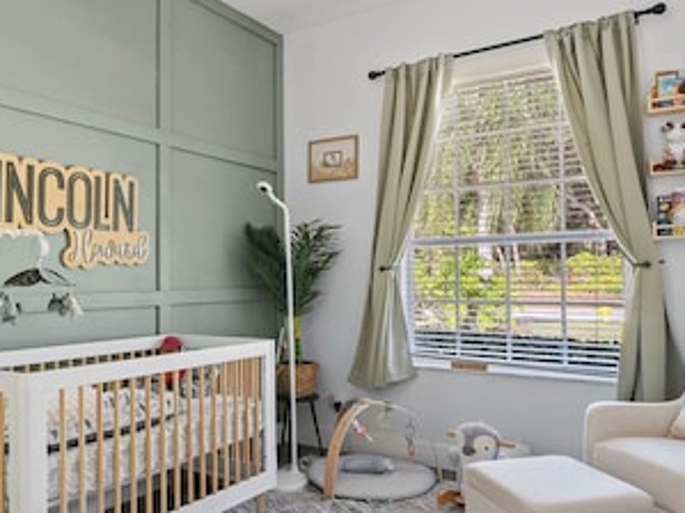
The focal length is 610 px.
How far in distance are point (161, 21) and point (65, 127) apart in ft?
3.01

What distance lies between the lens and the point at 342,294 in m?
4.01

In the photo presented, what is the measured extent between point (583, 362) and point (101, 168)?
271cm

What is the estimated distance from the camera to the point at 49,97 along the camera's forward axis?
273 cm

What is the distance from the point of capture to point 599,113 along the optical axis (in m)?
3.18

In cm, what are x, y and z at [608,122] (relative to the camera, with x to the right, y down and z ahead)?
(130, -67, 317)

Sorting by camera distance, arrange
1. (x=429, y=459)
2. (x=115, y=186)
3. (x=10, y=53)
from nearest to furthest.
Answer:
(x=10, y=53) < (x=115, y=186) < (x=429, y=459)

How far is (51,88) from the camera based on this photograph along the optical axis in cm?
275

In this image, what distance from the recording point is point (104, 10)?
3.01 metres

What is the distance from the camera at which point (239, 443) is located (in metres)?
2.69

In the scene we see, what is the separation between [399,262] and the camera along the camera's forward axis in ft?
12.4

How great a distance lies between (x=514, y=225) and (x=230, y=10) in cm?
220

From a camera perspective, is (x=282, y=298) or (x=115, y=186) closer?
(x=115, y=186)

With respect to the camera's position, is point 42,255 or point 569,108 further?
point 569,108

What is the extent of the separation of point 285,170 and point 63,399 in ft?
8.60

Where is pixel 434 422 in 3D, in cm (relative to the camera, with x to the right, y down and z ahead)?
(53, 99, 367)

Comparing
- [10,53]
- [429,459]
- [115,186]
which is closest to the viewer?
[10,53]

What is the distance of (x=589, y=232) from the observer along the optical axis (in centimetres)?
335

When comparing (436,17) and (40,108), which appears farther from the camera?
(436,17)

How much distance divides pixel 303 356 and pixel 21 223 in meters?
2.04

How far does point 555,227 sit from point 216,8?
240cm

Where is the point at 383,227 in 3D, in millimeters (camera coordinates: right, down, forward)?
(233, -174, 3763)

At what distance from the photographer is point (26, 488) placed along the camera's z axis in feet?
5.81
